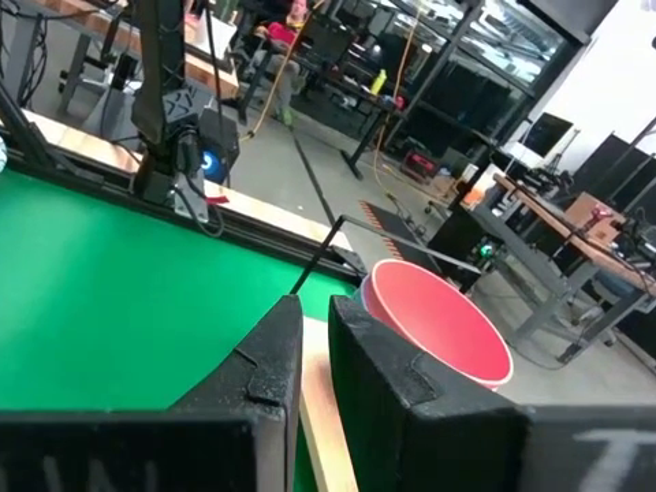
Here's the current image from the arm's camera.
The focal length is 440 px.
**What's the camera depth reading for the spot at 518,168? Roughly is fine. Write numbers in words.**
four hundred four centimetres

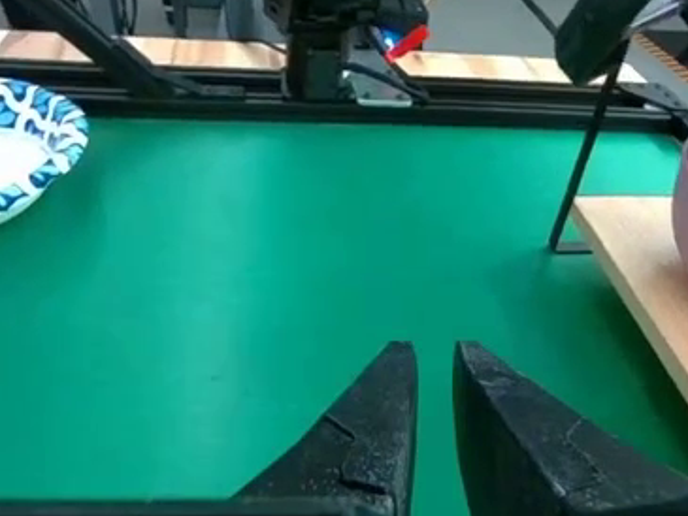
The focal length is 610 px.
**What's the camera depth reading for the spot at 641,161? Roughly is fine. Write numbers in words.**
fifty-four centimetres

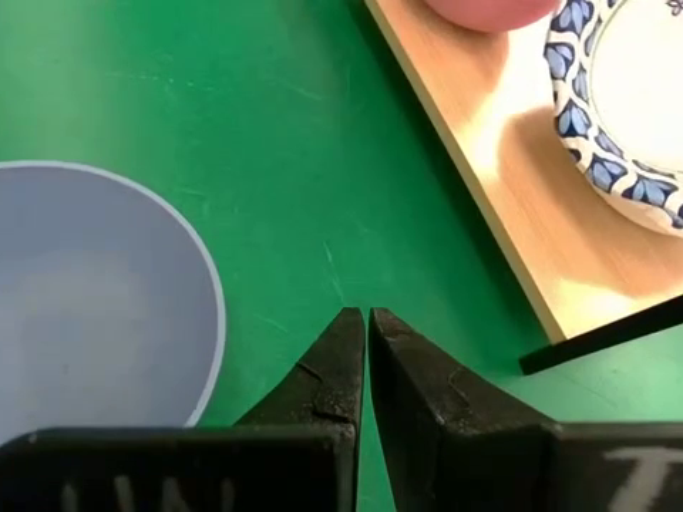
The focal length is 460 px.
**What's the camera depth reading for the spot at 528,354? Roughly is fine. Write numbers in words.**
twenty-nine centimetres

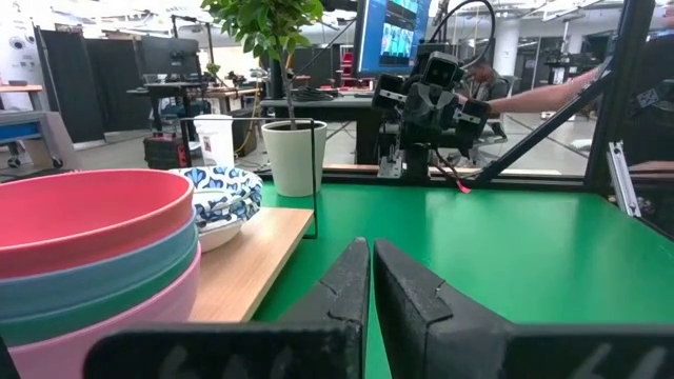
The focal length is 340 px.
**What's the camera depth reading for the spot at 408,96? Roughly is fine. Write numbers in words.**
fifty-three centimetres

